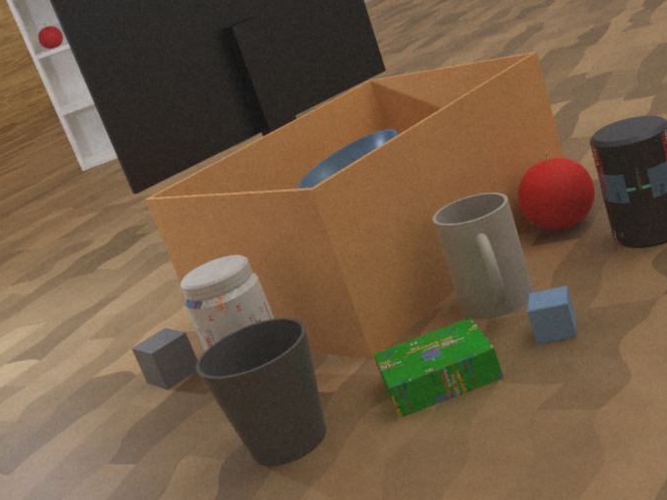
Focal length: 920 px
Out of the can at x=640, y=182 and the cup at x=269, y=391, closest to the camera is the cup.
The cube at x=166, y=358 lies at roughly 927 mm from the camera.
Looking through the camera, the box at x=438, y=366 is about 722 mm away.
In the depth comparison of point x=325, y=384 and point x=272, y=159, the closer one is point x=325, y=384.
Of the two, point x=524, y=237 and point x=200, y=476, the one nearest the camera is point x=200, y=476.
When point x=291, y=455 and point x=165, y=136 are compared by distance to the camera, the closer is point x=291, y=455.
